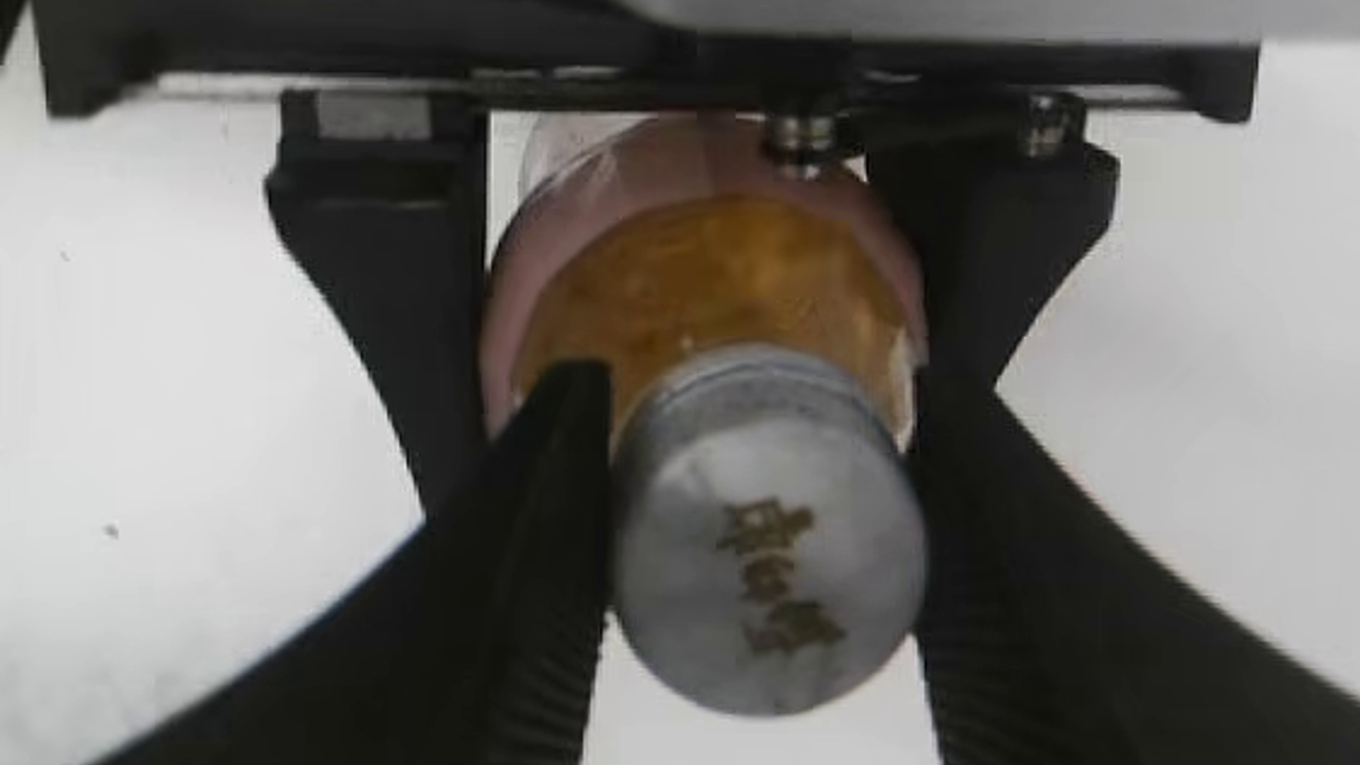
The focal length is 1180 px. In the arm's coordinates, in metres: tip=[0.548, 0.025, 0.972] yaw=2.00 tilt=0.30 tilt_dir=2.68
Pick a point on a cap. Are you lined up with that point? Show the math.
Cap: at (768, 562)
Where the gripper would land: (768, 462)
Gap right in the image ~ -0.006 m
Gap up in the image ~ 0.002 m
Image right, in the arm's axes = (cos(yaw), sin(yaw)) = (cos(2.00), sin(2.00)) = (-0.416, 0.909)
Image up, in the arm's axes = (-sin(yaw), cos(yaw)) = (-0.909, -0.416)
Move = gap right * image right + gap up * image up = -0.006 * (-0.416, 0.909) + 0.002 * (-0.909, -0.416) = (0.001, -0.006) m
New position = tip + move = (0.548, 0.025) + (0.001, -0.006) = (0.549, 0.019) m
Length of the move = sqrt(0.001**2 + (-0.006)**2) = 0.006 m
Lined up (within 0.02 m)? 0.006 < 0.02, so yes
